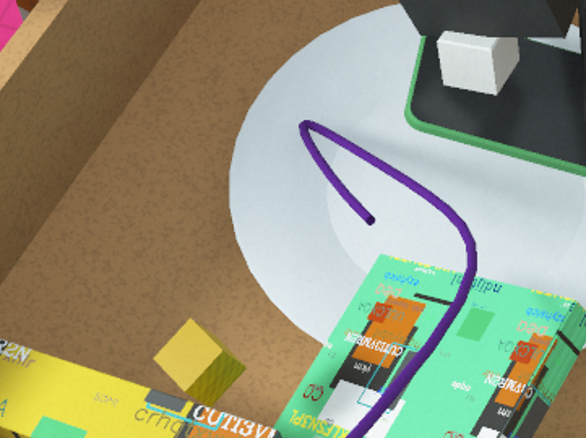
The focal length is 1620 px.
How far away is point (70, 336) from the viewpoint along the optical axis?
34.21 inches

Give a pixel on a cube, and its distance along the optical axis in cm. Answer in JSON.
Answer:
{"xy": [476, 60], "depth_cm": 83.6}

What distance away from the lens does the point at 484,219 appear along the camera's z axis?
2.891 feet

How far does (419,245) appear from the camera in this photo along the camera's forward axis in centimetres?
87.6

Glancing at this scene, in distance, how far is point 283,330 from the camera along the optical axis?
2.823 ft

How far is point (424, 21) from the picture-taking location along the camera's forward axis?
0.845m
